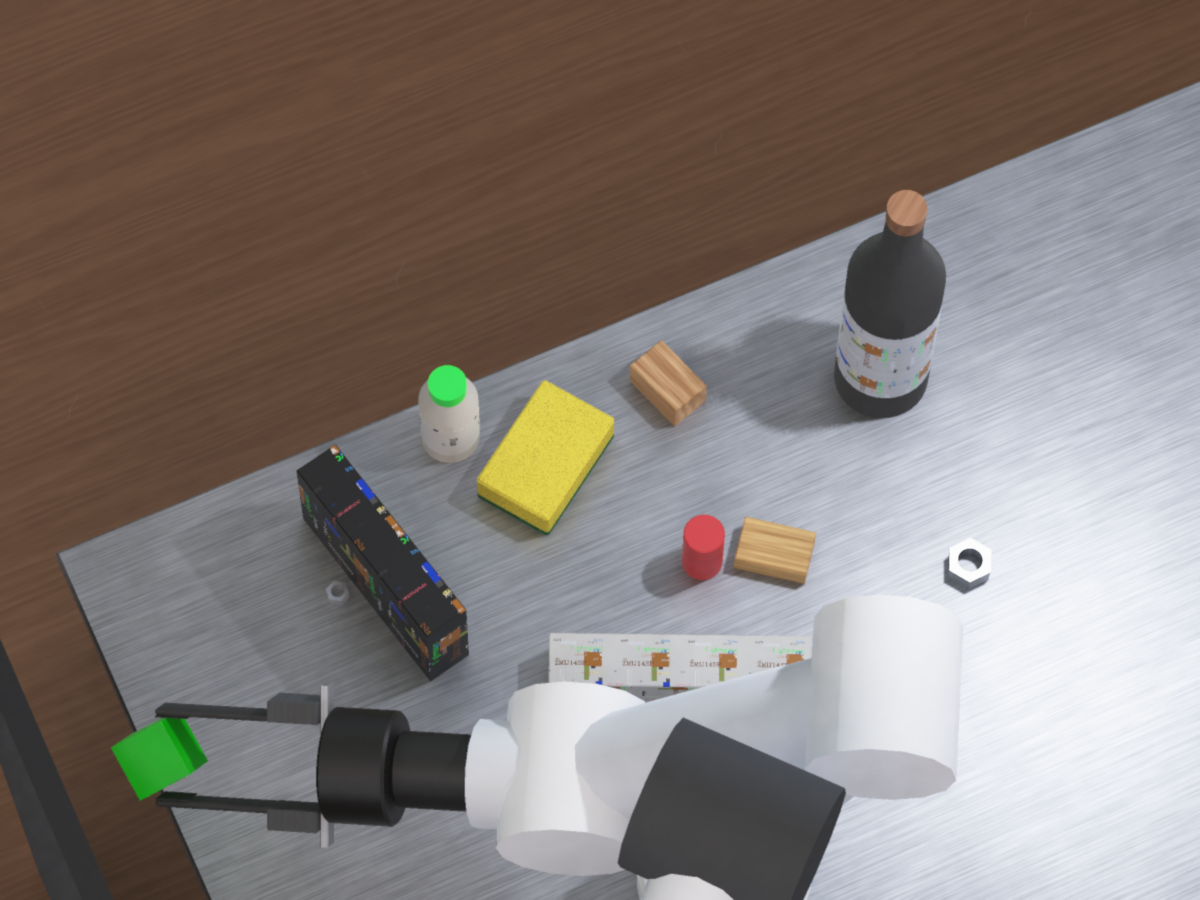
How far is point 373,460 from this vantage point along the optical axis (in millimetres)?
3556

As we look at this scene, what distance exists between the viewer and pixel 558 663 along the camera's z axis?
3.450m

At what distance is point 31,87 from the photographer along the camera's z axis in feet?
14.757

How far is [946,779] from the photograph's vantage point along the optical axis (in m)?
3.006

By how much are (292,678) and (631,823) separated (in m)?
0.821

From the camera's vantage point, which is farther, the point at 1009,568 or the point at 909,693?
the point at 1009,568

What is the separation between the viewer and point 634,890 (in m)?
3.416

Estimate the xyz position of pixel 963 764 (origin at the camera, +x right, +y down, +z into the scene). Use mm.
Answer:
(281, 243, 3458)

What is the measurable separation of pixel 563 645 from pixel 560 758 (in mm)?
327

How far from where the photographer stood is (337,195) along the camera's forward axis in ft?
14.607

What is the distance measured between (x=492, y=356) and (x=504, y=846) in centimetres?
128.2

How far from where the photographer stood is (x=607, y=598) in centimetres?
351.1

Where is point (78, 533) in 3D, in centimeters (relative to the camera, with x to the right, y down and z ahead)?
(-50.3, 8.0, 430.6)

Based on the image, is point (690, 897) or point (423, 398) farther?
point (423, 398)

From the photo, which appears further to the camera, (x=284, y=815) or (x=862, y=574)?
(x=862, y=574)

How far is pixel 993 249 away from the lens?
363.4 cm

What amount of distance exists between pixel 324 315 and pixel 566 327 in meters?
0.239
